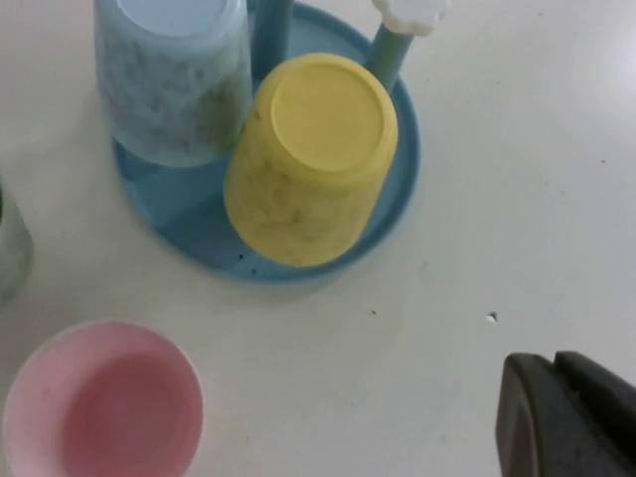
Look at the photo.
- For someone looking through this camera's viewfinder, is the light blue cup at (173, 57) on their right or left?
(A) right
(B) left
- (B) left
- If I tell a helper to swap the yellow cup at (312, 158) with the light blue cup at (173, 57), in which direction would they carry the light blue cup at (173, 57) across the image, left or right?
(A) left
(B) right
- (B) right
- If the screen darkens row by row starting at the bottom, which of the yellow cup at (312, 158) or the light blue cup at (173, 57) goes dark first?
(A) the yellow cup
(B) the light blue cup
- (A) the yellow cup
